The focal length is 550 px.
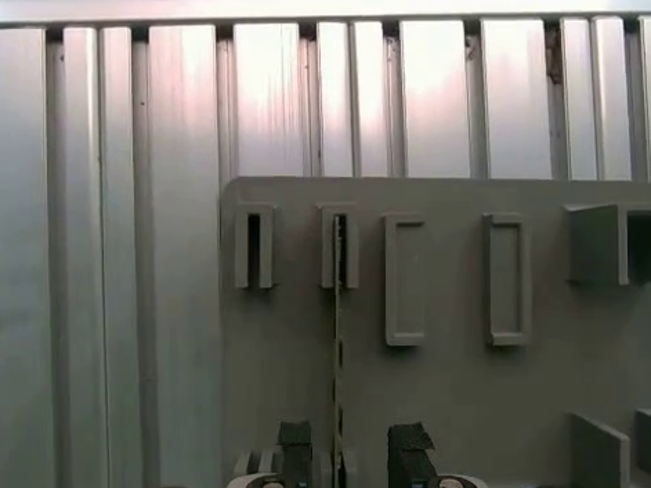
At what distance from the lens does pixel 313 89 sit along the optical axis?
262 mm

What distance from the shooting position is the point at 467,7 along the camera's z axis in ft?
0.862

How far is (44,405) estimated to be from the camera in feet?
0.813

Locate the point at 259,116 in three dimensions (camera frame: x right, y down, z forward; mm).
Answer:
(-31, -60, 257)

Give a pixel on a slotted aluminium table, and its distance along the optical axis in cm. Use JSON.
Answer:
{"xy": [43, 244], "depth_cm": 25.0}

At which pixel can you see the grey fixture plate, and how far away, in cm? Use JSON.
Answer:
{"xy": [458, 396], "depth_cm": 25.2}

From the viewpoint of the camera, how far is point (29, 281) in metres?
0.249

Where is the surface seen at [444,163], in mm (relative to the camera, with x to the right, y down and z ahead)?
(56, -38, 260)

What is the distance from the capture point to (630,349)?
0.257 meters

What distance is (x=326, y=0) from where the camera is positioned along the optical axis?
0.259 m

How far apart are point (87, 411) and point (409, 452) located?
17.4 centimetres

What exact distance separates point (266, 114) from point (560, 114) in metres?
0.144

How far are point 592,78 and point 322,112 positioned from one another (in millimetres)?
133

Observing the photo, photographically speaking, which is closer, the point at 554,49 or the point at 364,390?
the point at 364,390

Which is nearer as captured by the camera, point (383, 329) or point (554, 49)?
point (383, 329)

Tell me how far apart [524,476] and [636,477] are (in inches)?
1.84

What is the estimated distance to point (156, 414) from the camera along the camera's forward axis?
252 millimetres

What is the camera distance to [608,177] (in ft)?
0.867
